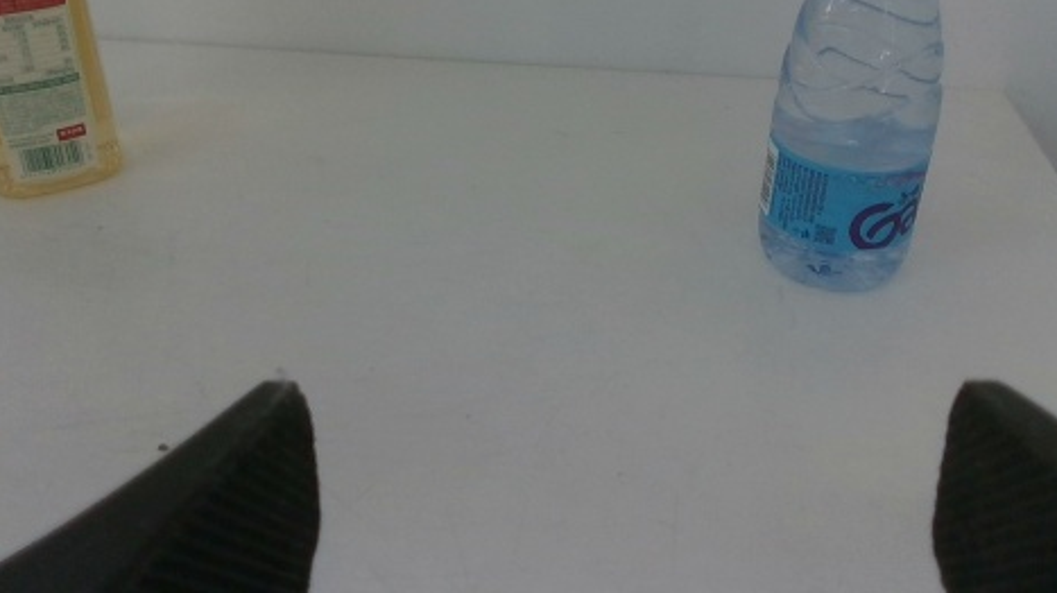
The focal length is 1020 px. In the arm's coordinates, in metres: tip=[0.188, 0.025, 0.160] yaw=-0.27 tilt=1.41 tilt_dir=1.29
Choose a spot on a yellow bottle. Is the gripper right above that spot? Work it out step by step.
Yellow bottle: pixel (10, 28)
Where the gripper would land: below the image
Offset right in the image ≈ -0.242 m
Offset up in the image ≈ 0.324 m
Image right, in the arm's axes = (cos(yaw), sin(yaw)) = (cos(-0.27), sin(-0.27)) = (0.964, -0.267)
Image up, in the arm's axes = (-sin(yaw), cos(yaw)) = (0.267, 0.964)
Move = offset right × image right + offset up × image up = -0.242 × (0.964, -0.267) + 0.324 × (0.267, 0.964) = (-0.147, 0.377) m
Goal = tip + move = (0.188, 0.025) + (-0.147, 0.377) = (0.041, 0.402) m
Distance to move = √((-0.147)² + 0.377²) = 0.405 m
Lined up (within 0.02 m)? 0.405 ≥ 0.02, so no
